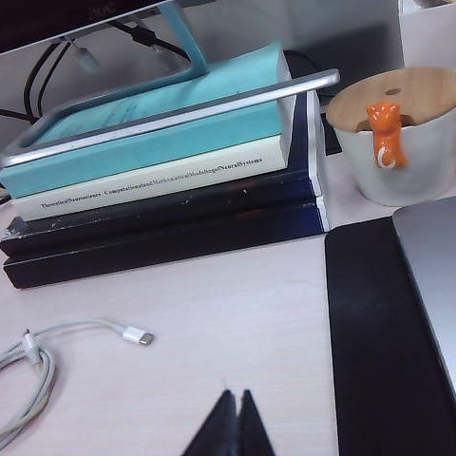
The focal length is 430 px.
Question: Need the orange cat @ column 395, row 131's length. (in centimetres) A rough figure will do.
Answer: 5

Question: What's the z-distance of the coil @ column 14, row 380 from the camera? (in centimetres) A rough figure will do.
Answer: 30

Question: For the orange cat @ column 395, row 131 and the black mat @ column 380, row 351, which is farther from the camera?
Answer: orange cat

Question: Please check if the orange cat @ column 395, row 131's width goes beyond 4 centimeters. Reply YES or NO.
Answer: NO

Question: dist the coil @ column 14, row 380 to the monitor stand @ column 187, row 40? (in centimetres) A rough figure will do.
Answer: 32

